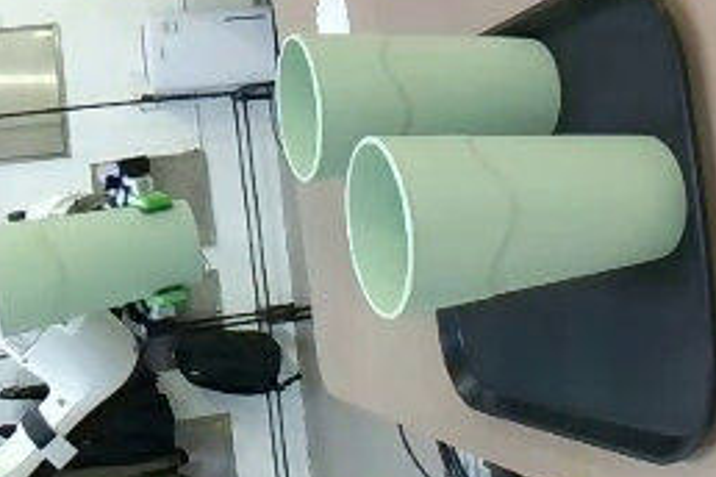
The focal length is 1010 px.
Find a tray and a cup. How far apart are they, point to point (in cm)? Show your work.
Tray: at (609, 359), depth ≈ 56.8 cm
Cup: at (356, 87), depth ≈ 53.6 cm
Difference across the image ≈ 21.7 cm
Depth difference = 56.8 − 53.6 = 3.2 cm
Distance = √(difference across the image² + depth difference²) = √(21.7² + 3.2²) = 21.9 cm
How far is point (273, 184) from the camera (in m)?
4.401
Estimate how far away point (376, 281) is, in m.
0.498
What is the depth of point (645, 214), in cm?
46.4
